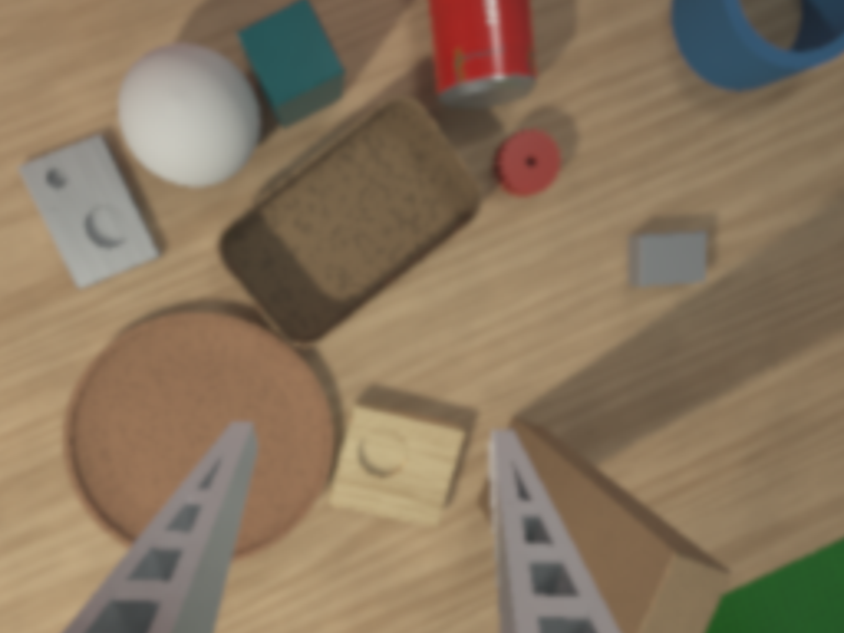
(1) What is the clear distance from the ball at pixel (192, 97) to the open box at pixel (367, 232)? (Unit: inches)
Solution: 0.7 inches.
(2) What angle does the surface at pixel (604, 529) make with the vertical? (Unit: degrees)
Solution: 0 deg.
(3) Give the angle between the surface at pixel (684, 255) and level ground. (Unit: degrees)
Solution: 0 deg.
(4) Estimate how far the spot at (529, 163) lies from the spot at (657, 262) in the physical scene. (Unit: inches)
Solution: 3.8 inches.
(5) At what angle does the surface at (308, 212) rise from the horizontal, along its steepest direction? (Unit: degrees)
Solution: 0 deg.
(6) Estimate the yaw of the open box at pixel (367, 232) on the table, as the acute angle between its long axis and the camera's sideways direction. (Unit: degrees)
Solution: 37 deg.
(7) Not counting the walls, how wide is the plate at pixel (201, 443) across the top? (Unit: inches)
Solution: 5.6 inches.
